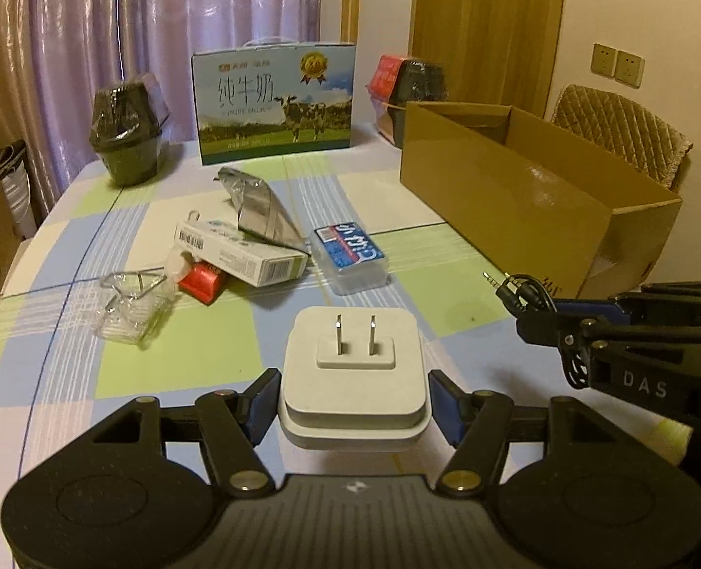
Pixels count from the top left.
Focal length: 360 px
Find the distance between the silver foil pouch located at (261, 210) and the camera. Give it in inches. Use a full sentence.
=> The distance between the lens and the silver foil pouch located at (261, 210) is 14.2in.
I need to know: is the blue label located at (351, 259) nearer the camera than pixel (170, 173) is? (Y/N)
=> Y
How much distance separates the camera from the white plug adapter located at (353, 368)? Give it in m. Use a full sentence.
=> The distance between the lens and the white plug adapter located at (353, 368) is 0.133m.
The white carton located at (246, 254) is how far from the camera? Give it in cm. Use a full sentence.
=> The camera is separated from the white carton located at (246, 254) by 30.4cm.
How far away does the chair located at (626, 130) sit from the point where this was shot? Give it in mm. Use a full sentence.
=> From where the picture was taken, the chair located at (626, 130) is about 648mm away.
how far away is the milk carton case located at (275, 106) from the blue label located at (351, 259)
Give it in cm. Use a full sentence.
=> Going straight from the blue label located at (351, 259) to the milk carton case located at (275, 106) covers 37.4cm.
